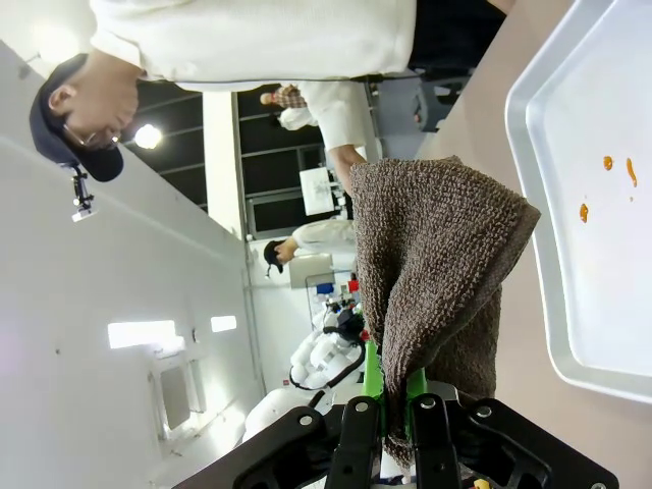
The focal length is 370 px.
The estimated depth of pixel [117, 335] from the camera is 2.22 m.
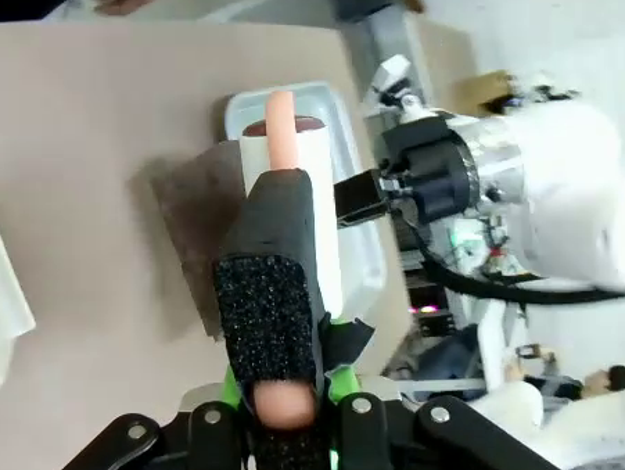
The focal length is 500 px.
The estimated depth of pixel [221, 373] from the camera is 0.52 m.
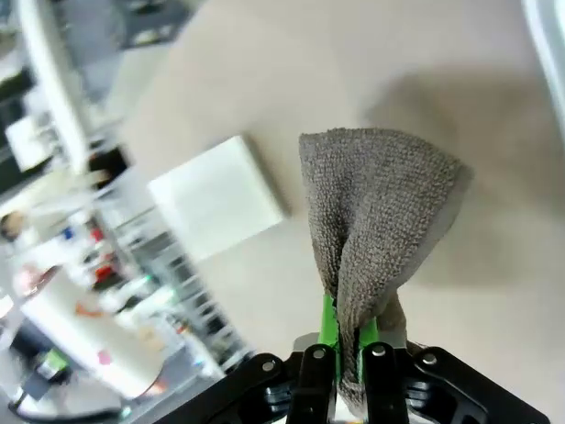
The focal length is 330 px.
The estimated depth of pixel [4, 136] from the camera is 3.25 m.
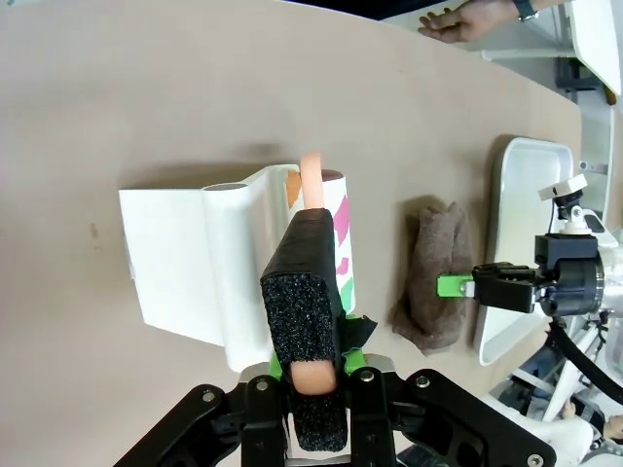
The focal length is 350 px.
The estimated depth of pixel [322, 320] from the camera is 0.10 m.
